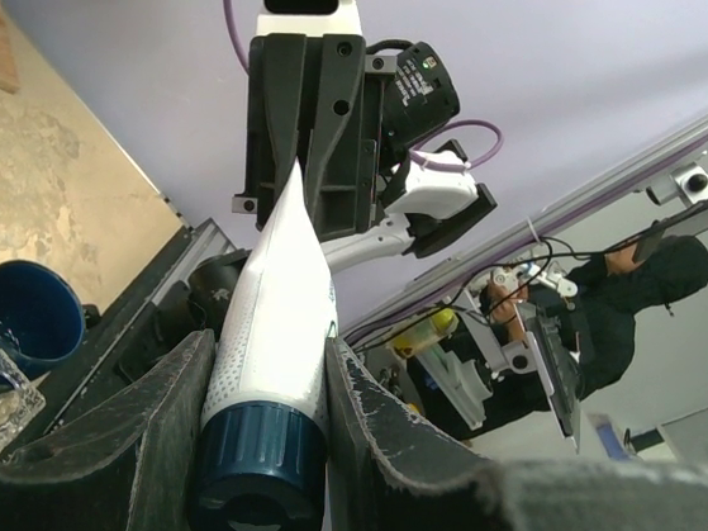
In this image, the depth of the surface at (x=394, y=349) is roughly 126 cm.
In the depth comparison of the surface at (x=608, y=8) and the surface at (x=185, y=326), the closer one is the surface at (x=185, y=326).
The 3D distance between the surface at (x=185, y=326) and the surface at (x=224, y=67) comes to 40 cm.
